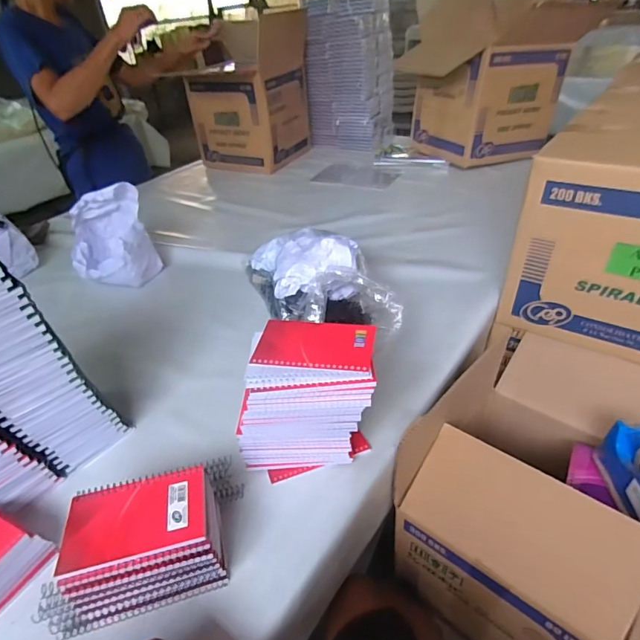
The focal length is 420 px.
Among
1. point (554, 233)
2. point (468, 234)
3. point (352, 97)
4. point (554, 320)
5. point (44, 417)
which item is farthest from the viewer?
point (352, 97)

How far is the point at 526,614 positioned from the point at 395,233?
32.10 inches

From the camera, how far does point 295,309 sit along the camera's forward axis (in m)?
0.651

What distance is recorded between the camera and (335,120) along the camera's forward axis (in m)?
1.534

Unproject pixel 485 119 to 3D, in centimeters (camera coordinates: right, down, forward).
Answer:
(45.6, -55.0, 121.5)

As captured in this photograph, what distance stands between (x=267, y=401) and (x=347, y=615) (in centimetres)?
33.7

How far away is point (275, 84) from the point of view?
1.353m

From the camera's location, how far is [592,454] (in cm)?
63.7

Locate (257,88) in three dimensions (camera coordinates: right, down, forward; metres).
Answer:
(-0.189, -0.691, 1.311)

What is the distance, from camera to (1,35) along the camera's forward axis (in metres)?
1.040

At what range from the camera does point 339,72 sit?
1.456 m

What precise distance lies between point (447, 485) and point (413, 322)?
11.65 inches

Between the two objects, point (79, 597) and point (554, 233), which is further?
point (554, 233)

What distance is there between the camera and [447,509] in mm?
562

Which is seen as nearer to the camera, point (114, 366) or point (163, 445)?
point (163, 445)

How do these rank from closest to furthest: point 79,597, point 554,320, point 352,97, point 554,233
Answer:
point 79,597 < point 554,233 < point 554,320 < point 352,97

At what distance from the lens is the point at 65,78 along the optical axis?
3.627 ft

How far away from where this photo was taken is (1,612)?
39.5 centimetres

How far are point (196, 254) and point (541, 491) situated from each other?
30.99 inches

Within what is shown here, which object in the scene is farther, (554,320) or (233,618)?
(554,320)

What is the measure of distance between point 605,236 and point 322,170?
3.414ft

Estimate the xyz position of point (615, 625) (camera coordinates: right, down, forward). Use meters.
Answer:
(0.324, 0.336, 0.451)

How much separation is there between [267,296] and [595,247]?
20.18 inches
